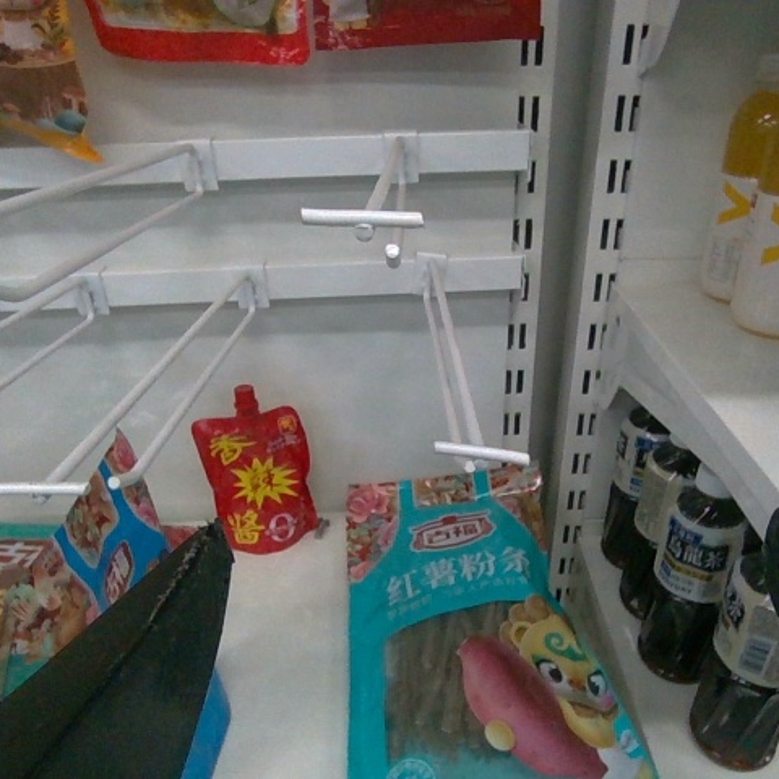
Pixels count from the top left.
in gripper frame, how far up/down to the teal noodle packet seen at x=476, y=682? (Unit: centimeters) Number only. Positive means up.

-32.5

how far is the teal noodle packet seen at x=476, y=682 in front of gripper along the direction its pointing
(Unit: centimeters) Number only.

21.5

